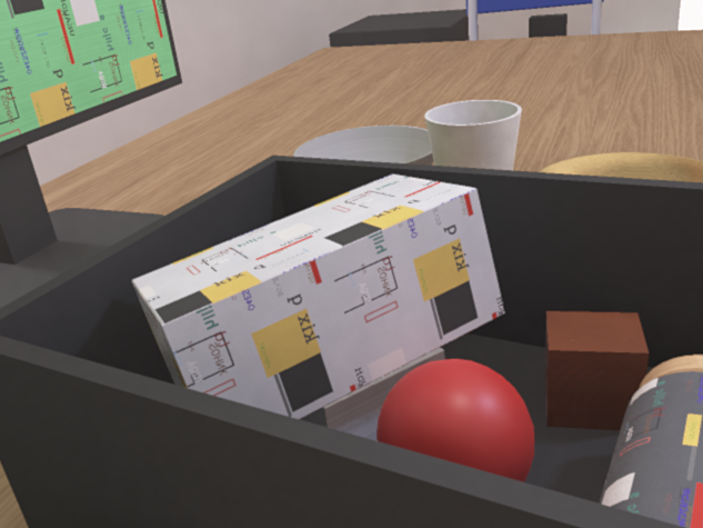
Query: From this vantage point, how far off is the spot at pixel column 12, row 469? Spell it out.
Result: thirty-four centimetres
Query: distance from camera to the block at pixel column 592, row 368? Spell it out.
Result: thirty-seven centimetres
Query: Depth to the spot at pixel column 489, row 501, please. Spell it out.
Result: nineteen centimetres
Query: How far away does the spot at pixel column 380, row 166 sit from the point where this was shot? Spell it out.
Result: forty-six centimetres
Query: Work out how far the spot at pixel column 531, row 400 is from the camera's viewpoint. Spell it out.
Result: forty-one centimetres
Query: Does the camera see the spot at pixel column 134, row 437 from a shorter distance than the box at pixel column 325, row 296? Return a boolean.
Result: true
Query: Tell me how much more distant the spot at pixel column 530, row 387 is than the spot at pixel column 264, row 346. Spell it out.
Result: ten centimetres
